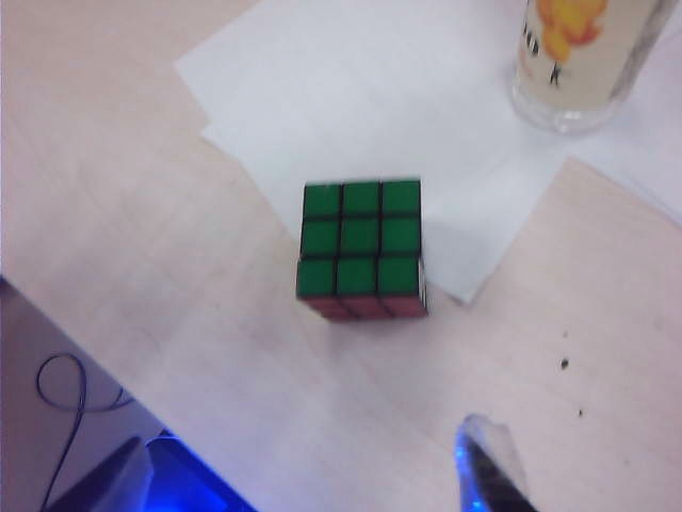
Input: In 3D, how far are the fingertips from the cube near (360, 267)? Answer in centimetres. Digits only.
Output: 13.0
